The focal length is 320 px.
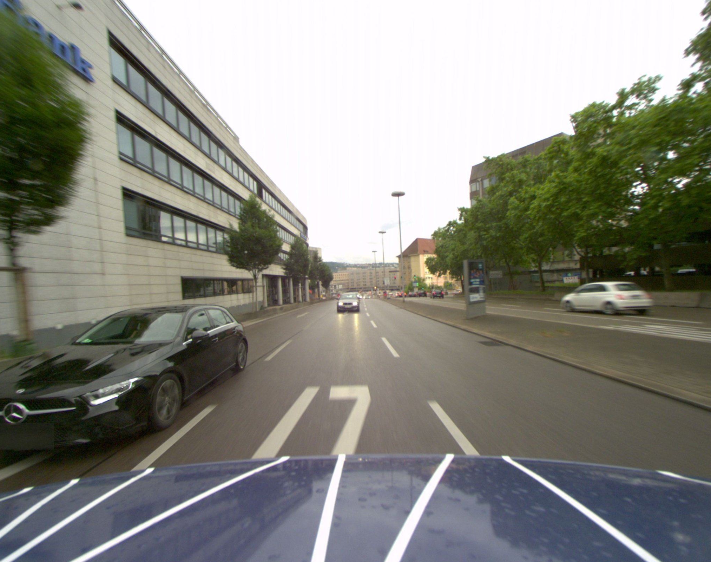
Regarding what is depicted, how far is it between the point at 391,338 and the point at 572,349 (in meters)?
5.13

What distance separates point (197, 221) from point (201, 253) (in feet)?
7.51

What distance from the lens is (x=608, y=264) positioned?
36662 millimetres

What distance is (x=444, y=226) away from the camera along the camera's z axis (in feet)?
228

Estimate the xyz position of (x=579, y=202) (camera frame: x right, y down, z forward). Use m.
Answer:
(18.12, -6.28, 27.14)

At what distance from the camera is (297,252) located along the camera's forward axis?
118 ft

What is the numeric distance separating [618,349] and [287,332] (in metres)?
10.6

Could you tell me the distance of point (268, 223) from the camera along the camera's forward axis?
70.1 ft

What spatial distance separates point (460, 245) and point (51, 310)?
51077 mm

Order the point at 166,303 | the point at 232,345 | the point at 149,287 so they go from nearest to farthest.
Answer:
the point at 232,345 → the point at 149,287 → the point at 166,303

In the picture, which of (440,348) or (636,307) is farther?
(636,307)

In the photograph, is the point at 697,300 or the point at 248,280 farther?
the point at 248,280

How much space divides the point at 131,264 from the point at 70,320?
421 cm

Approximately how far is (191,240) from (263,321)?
9.39 m

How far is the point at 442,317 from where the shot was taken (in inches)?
666

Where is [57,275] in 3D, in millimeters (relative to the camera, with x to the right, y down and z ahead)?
(-11104, -190, 11404)

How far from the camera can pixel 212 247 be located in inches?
964

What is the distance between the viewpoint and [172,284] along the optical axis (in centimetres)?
1849

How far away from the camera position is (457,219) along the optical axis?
204ft

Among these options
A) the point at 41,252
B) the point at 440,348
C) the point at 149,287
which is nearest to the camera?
the point at 440,348

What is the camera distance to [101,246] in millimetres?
13567

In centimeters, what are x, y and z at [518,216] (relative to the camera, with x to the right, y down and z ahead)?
(1646, -648, 3367)
